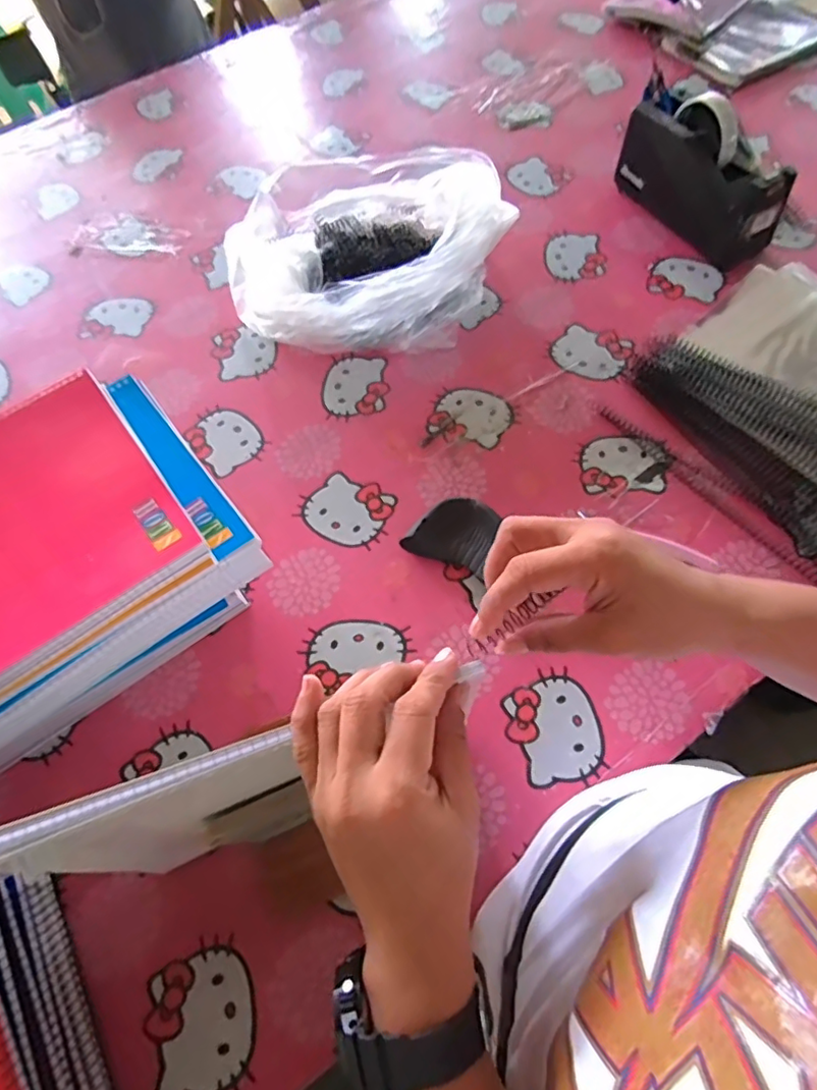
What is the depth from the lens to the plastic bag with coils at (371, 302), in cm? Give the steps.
Opposite edges: (228, 229), (511, 227)
Physical size parallel to the image plane ~ 32.1 cm
Size in the image = sqrt((511 - 228)**2 + (229 - 227)**2) = 283 px
Focal length ~ 580 px
Depth = focal length * physical size / size in the image = 580 * 32.1 / 283 = 65.8 cm
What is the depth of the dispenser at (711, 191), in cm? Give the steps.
Opposite edges: (626, 127), (774, 234)
Physical size parallel to the image plane ~ 21.1 cm
Size in the image = sqrt((774 - 626)**2 + (234 - 127)**2) = 183 px
Depth = focal length * physical size / size in the image = 580 * 21.1 / 183 = 66.9 cm
